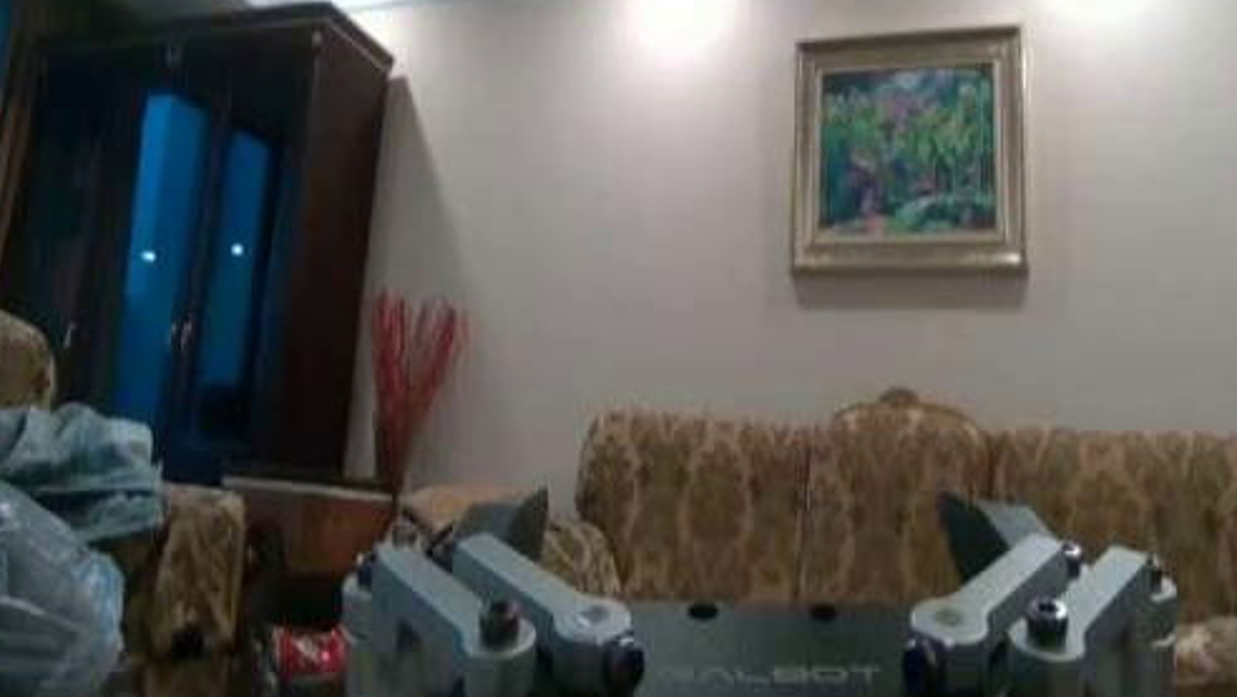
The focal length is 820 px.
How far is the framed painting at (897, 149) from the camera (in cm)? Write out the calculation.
Actual size ~ 74.8 cm
Edges: (795, 149), (1022, 149)
Size in pixels = 1022 - 795 = 227 px
Depth = focal length * actual size / size in pixels = 820 * 74.8 / 227 = 270.2 cm
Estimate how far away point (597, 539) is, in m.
2.422
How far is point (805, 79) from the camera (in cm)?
290.4
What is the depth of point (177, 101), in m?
3.266
